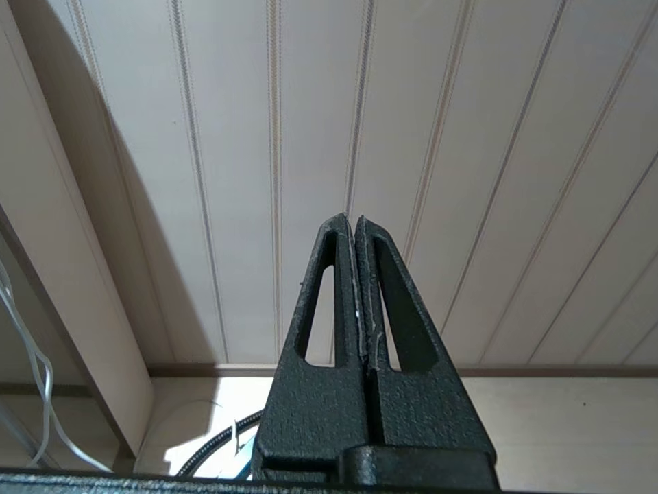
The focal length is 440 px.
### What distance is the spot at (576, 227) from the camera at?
75.8 centimeters.

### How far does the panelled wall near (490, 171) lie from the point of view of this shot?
69.0 centimeters.

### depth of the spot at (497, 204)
73.1 centimeters.

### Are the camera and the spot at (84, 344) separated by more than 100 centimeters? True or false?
False.

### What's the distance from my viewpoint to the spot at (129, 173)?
70.5 centimeters.

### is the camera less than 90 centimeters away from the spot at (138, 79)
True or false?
True.

